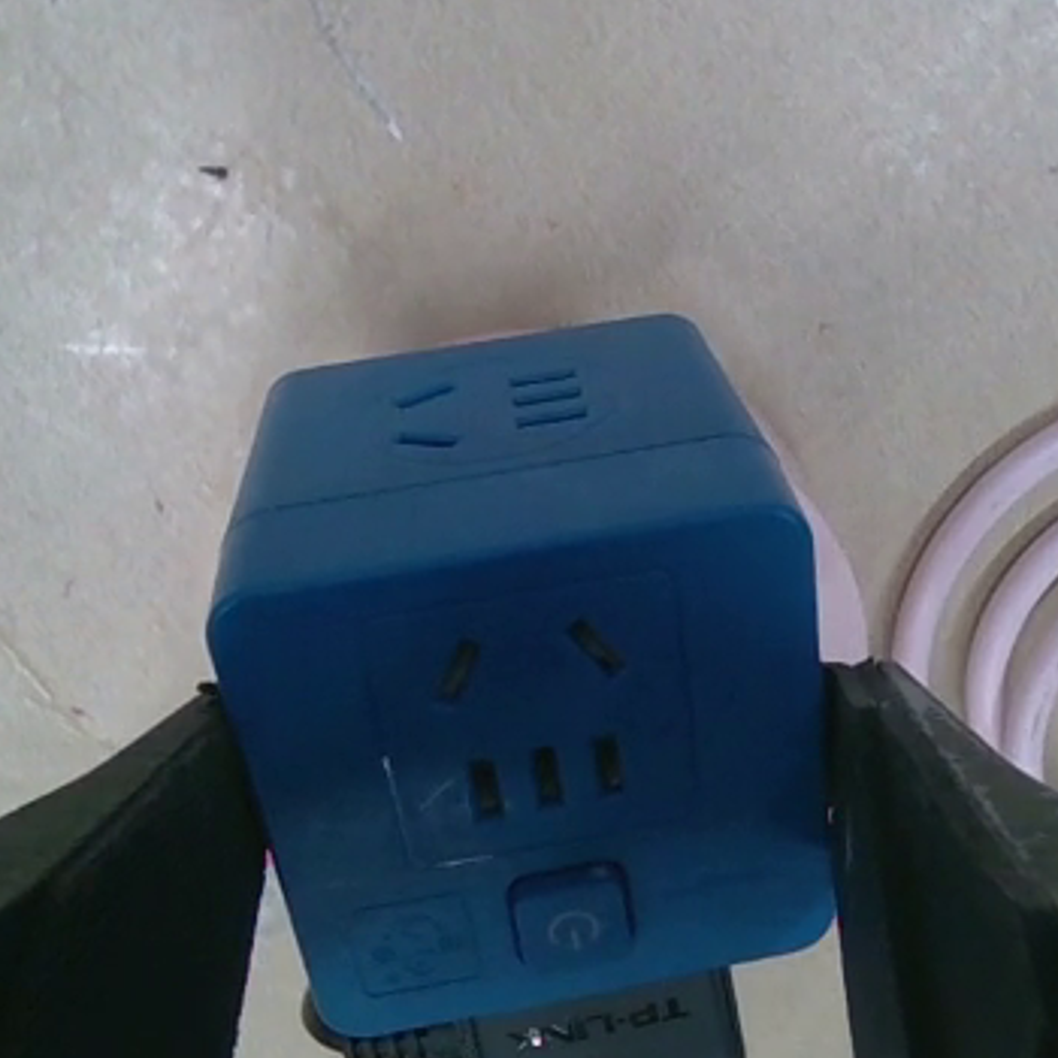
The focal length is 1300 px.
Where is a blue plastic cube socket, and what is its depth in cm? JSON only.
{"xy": [515, 639], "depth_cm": 12.3}
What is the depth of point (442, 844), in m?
0.130
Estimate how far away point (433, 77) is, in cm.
18.7
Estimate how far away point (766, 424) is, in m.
0.217
